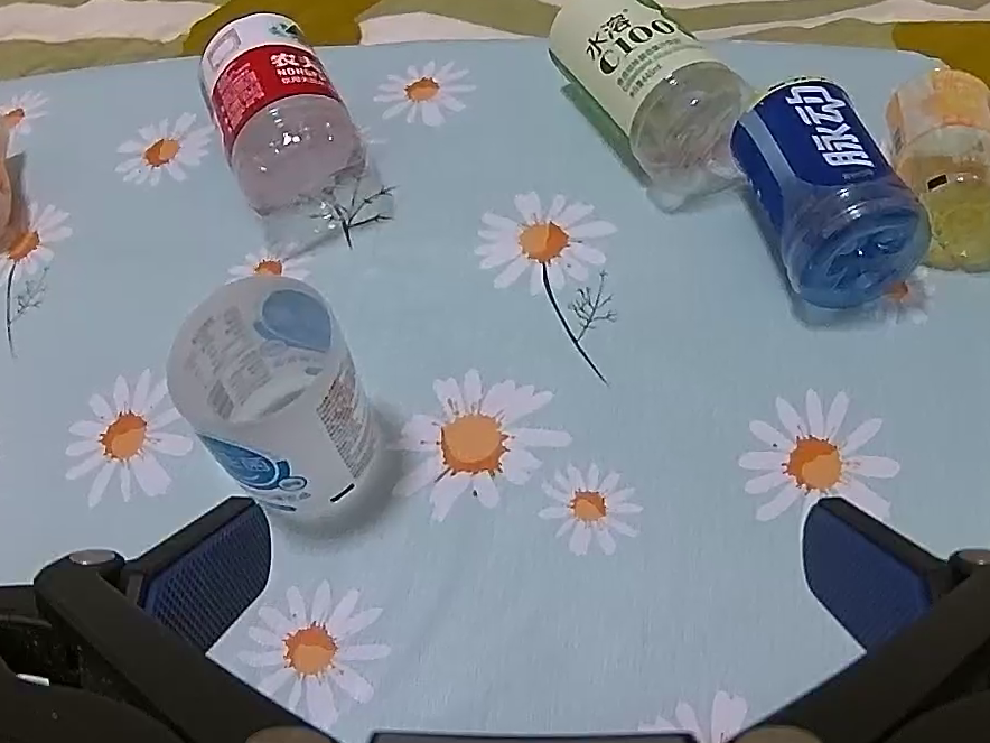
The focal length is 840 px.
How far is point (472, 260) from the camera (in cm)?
36.8
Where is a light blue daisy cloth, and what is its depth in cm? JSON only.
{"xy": [614, 410], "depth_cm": 32.2}
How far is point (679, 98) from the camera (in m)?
0.35
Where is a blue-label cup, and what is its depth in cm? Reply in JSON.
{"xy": [283, 410], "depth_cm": 24.6}
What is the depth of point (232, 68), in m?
0.38
